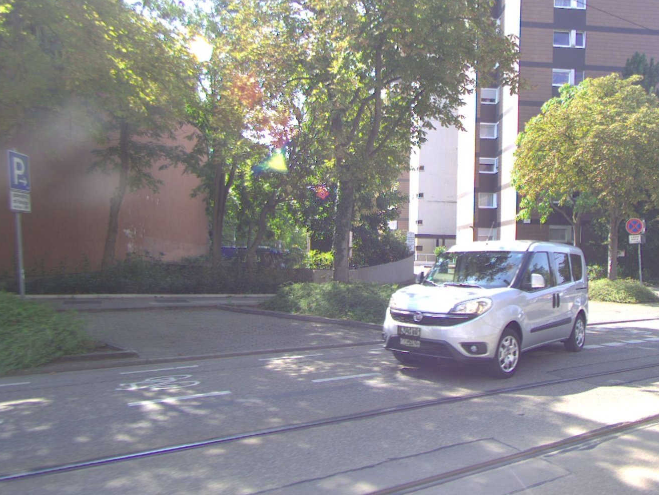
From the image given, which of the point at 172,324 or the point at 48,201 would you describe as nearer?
the point at 172,324

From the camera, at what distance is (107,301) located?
43.4 feet

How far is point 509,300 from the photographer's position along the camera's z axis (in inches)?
246

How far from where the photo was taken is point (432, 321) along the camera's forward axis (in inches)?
247

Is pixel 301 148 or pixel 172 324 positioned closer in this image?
pixel 172 324

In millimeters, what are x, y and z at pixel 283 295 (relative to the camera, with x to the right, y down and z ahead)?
(-1202, 1241, 13425)

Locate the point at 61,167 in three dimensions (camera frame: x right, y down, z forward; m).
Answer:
(-10.30, -2.97, 20.18)

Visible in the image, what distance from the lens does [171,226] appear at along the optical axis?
3369cm

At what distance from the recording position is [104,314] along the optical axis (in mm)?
11463

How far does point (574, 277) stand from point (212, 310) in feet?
28.2

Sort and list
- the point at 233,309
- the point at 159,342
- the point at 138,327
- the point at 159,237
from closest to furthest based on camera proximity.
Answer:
the point at 159,342 < the point at 138,327 < the point at 233,309 < the point at 159,237

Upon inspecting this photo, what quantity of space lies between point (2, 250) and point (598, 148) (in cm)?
1969

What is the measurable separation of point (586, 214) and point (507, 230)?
584 cm

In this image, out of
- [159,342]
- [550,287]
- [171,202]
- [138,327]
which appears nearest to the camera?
[550,287]

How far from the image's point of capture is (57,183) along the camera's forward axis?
1986cm

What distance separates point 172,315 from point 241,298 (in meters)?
3.03

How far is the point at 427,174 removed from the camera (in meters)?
51.6

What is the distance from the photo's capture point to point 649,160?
19570 millimetres

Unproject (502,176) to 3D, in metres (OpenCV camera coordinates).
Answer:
(13.38, -5.27, 37.15)

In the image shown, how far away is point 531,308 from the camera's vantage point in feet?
21.7

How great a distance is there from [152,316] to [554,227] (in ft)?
104

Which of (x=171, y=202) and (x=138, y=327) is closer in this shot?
(x=138, y=327)

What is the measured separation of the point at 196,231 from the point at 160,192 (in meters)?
8.83
